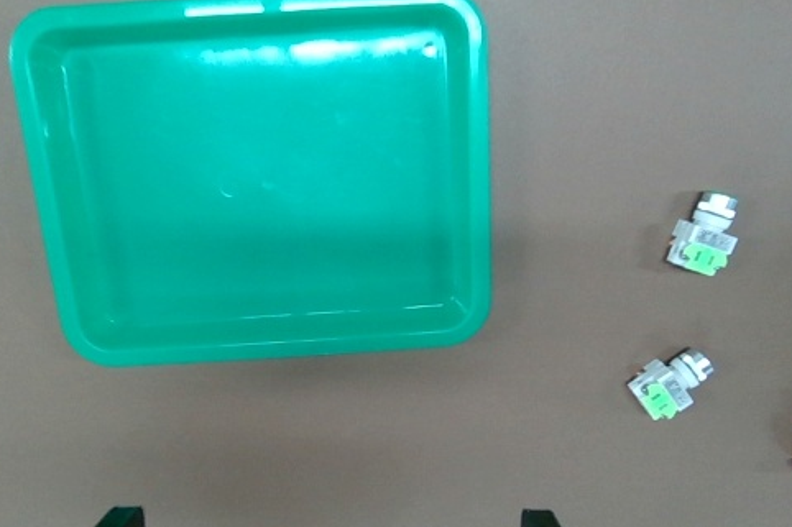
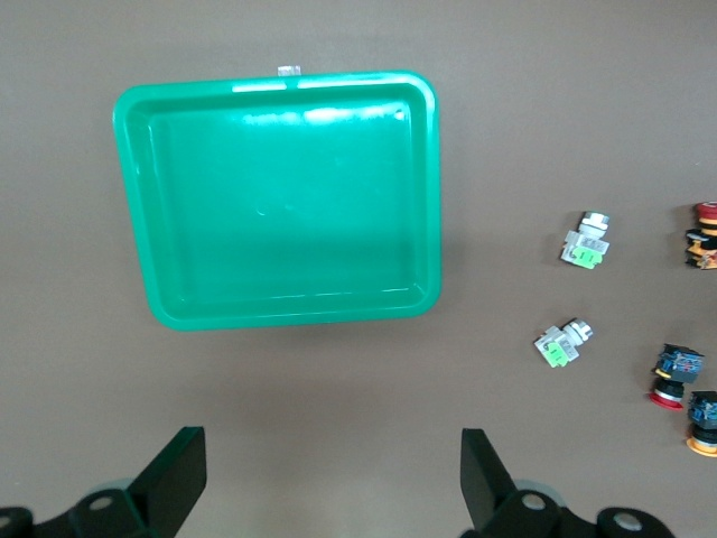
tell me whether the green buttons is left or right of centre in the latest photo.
Right.

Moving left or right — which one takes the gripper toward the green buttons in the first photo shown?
Right.

